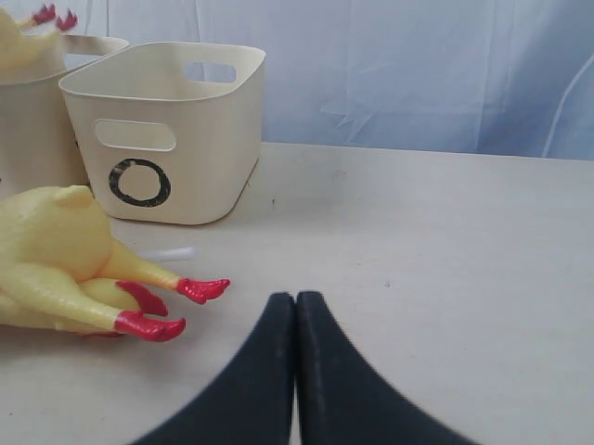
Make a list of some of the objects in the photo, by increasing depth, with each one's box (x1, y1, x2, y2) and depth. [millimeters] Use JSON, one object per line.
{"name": "yellow rubber chicken", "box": [0, 185, 230, 341], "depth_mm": 318}
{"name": "beige plastic bin", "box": [0, 35, 128, 197], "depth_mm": 482}
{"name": "beige plastic bin", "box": [59, 43, 265, 225], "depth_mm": 579}

